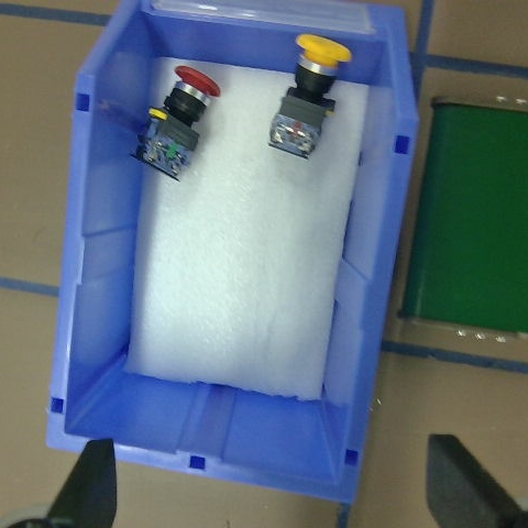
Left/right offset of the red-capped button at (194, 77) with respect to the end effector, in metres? left: 0.037 metres
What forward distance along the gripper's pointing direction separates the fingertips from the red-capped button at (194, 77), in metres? 0.232 metres
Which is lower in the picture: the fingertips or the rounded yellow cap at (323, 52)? the fingertips
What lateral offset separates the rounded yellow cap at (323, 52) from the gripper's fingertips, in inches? right: 2.1 inches
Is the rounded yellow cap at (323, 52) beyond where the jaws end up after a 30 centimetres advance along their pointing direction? no
